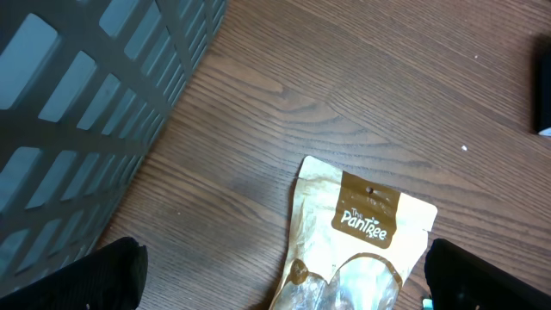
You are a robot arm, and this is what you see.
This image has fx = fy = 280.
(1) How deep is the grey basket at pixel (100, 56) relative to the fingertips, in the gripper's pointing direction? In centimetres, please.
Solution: about 4.7 centimetres
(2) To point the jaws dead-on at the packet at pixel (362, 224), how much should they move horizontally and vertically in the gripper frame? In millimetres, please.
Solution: 86 millimetres right, 111 millimetres down
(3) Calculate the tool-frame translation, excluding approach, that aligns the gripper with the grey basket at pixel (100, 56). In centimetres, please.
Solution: 7.1 centimetres left, 5.9 centimetres up
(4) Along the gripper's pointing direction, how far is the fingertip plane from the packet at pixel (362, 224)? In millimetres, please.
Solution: about 148 millimetres
